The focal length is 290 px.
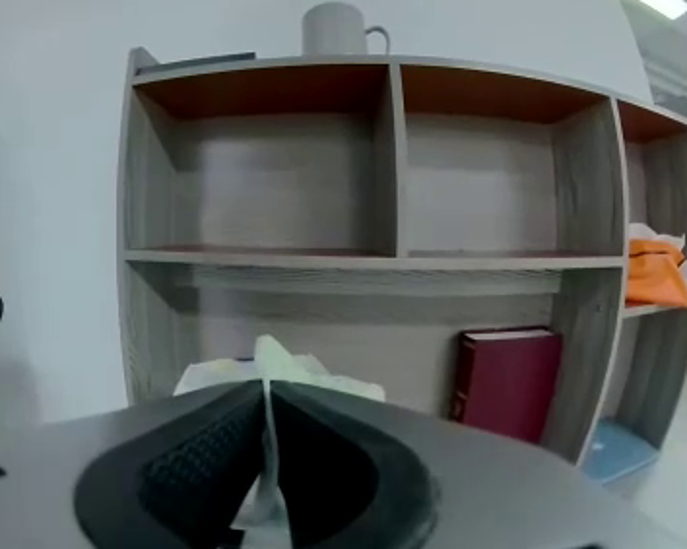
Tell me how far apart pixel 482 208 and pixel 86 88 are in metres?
0.716

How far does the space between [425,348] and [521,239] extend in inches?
8.79

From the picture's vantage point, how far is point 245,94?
1.030ft

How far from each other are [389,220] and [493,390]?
0.309 metres

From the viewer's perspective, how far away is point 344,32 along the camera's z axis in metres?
0.285

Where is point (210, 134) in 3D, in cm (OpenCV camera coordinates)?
(-19.6, -21.2, 38.0)

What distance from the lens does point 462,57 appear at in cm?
39.1

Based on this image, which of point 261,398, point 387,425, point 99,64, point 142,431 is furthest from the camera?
point 99,64

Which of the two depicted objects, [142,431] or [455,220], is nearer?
[142,431]

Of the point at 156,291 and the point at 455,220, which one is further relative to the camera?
the point at 455,220

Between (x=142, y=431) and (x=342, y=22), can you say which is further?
(x=342, y=22)

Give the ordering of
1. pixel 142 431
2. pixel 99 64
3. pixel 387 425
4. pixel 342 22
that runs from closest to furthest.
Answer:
1. pixel 142 431
2. pixel 387 425
3. pixel 342 22
4. pixel 99 64

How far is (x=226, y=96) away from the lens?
0.312m

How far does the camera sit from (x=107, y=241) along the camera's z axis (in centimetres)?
38.5

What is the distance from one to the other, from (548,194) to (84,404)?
92.8cm

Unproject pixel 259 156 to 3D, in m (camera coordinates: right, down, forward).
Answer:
(-0.119, -0.173, 0.393)

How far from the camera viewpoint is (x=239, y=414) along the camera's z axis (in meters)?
0.092

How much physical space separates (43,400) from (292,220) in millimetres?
681

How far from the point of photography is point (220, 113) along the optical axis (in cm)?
36.5

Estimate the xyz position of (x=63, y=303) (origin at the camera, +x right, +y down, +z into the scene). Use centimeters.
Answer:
(-51.3, 7.0, 39.4)

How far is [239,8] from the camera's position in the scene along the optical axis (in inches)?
13.68

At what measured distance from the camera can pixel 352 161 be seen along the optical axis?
40.7 cm

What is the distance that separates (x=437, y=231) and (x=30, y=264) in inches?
29.52
